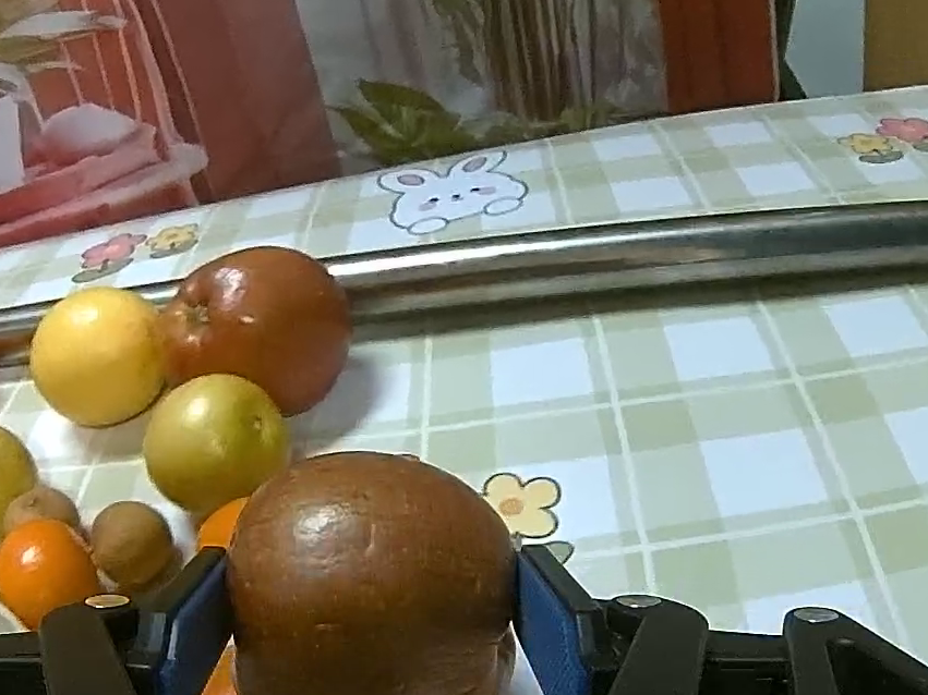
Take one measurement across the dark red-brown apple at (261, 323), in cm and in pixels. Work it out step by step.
True size ≈ 6.7 cm
Endpoints: (171, 300), (348, 347)
Size in the image = sqrt((348 - 171)^2 + (347 - 300)^2) = 183 px
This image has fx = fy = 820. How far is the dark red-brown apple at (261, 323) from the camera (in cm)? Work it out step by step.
Distance from the camera = focal length * true size / size in the image = 820 * 6.7 / 183 = 30.0 cm
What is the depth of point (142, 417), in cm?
33.7
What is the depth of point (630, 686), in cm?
7.7
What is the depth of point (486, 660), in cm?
12.9
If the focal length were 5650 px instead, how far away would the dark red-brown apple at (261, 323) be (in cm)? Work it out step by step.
Distance from the camera = focal length * true size / size in the image = 5650 * 6.7 / 183 = 206.9 cm
